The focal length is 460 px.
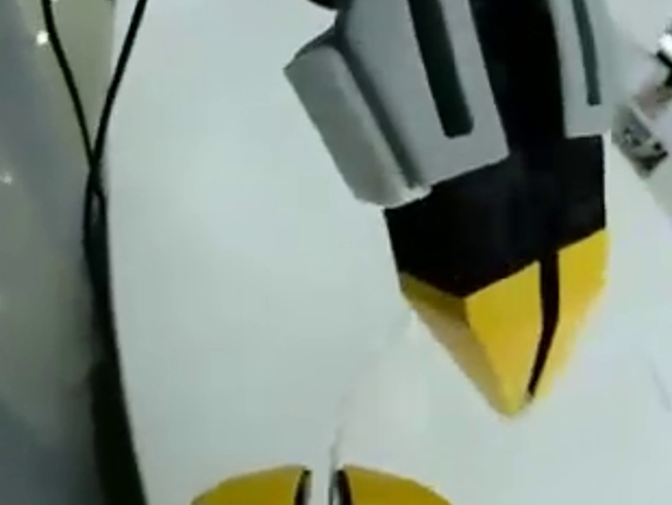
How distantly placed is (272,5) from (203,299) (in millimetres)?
520

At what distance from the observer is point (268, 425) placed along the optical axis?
247 mm

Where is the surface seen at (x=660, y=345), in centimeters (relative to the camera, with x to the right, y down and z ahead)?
(46.3, 13.2, 53.2)

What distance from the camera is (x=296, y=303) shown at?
30.8 centimetres

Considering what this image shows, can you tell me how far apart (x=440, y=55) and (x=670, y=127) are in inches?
98.95

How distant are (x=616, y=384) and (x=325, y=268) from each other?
0.35 meters

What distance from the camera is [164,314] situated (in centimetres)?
25.8

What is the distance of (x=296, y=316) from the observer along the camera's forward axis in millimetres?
302

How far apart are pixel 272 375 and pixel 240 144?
0.21m

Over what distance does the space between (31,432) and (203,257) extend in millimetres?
157

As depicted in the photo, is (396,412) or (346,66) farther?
(396,412)

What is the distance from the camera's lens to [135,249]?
0.904 feet

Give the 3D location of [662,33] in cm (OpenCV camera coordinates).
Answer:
(209.0, -136.9, 214.5)

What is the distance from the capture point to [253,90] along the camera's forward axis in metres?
0.44

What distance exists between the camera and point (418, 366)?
0.32 meters

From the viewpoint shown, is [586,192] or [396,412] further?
[396,412]

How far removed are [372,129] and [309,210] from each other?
0.30 m

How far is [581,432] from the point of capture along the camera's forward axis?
356 mm

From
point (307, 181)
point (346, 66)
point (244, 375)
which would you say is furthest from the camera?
point (307, 181)

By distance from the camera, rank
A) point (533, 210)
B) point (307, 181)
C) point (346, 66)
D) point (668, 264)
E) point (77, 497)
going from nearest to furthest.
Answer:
point (346, 66) < point (533, 210) < point (77, 497) < point (307, 181) < point (668, 264)

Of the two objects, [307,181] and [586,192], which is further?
[307,181]

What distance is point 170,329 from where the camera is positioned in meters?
0.26

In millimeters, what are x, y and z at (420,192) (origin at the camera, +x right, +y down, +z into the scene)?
(15, -11, 81)
